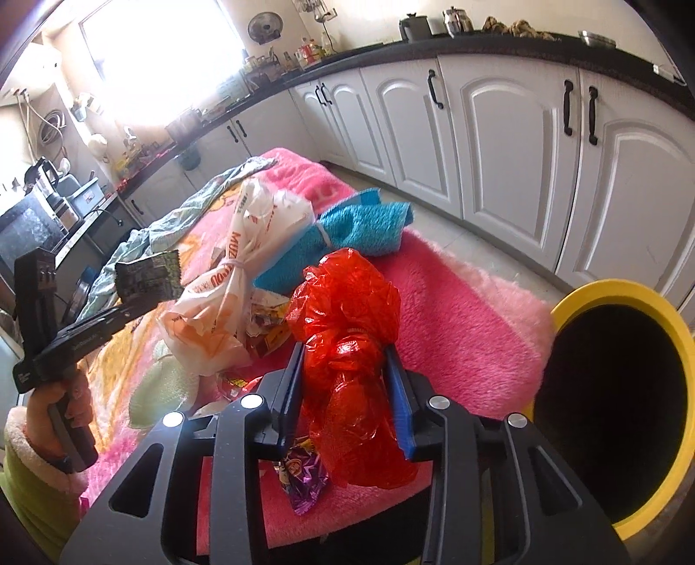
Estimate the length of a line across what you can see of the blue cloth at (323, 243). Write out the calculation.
Physical size ≈ 13.2 cm
Opposite edges: (274, 264), (410, 208)
Size in pixels = √((410 − 274)² + (264 − 208)²) = 147 px
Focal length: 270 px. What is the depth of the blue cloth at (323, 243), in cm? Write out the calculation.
Depth = focal length × physical size ÷ size in pixels = 270 × 13.2 ÷ 147 = 24.2 cm
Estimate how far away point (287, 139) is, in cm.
153.7
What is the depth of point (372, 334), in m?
0.113
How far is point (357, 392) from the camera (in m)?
0.095
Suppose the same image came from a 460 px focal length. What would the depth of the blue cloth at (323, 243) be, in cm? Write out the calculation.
Depth = focal length × physical size ÷ size in pixels = 460 × 13.2 ÷ 147 = 41.3 cm
